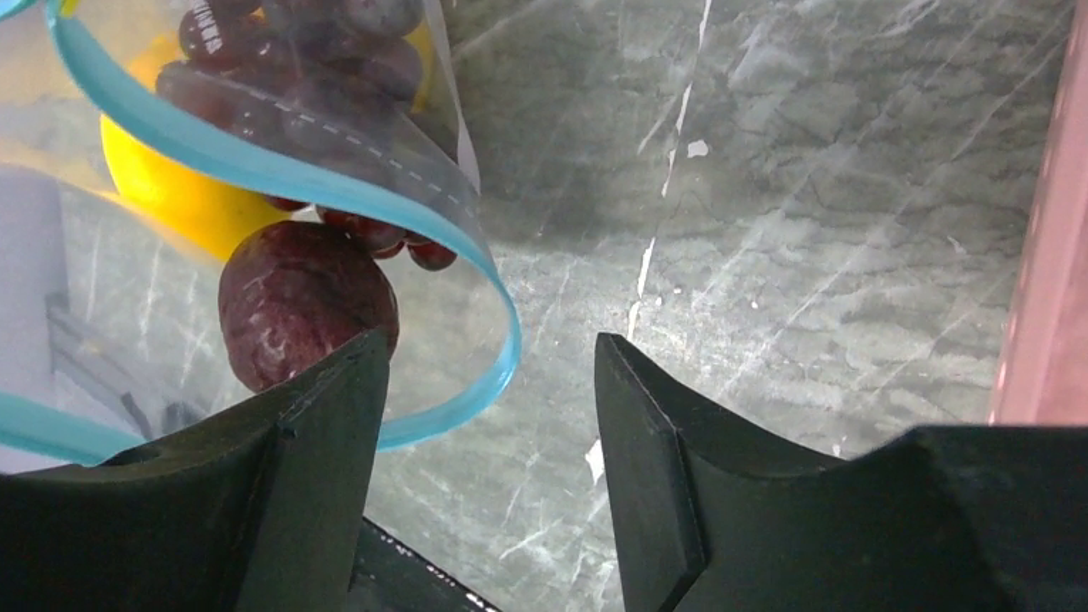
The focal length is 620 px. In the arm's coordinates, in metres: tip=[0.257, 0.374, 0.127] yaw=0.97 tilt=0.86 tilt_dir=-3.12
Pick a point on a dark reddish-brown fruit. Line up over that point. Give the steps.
Dark reddish-brown fruit: pixel (306, 288)
Going straight down, the gripper lands at: (667, 266)
Offset right in the image ~ -0.063 m
Offset up in the image ~ 0.007 m, ignoring height (the point only appears below the landing spot because of the viewpoint)
Image right, in the arm's axes = (cos(yaw), sin(yaw)) = (cos(0.97), sin(0.97)) = (0.565, 0.825)
Image up, in the arm's axes = (-sin(yaw), cos(yaw)) = (-0.825, 0.565)
Move = offset right * image right + offset up * image up = -0.063 * (0.565, 0.825) + 0.007 * (-0.825, 0.565) = (-0.041, -0.048) m
Target = tip + move = (0.257, 0.374) + (-0.041, -0.048) = (0.216, 0.326) m
Length of the move = sqrt((-0.041)**2 + (-0.048)**2) = 0.063 m
Lined up before the move (within 0.02 m)? 0.063 >= 0.02, so no
